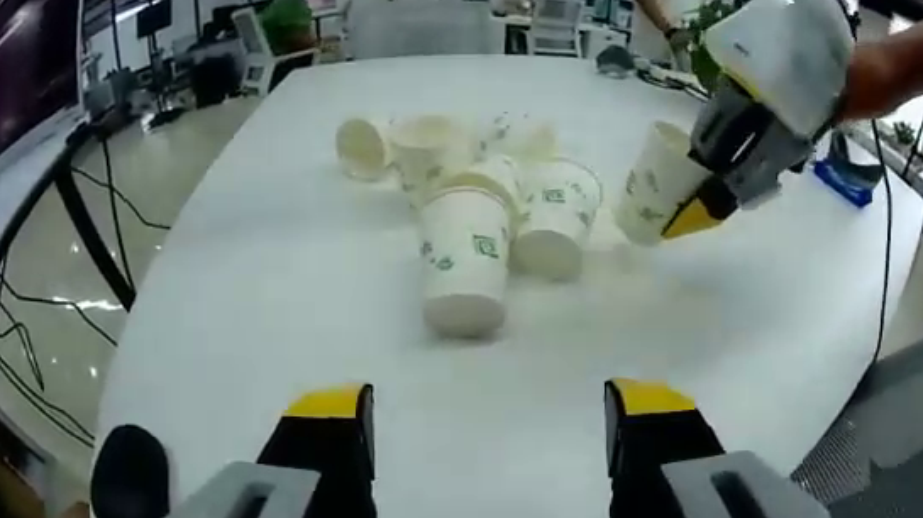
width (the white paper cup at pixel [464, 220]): 53 mm
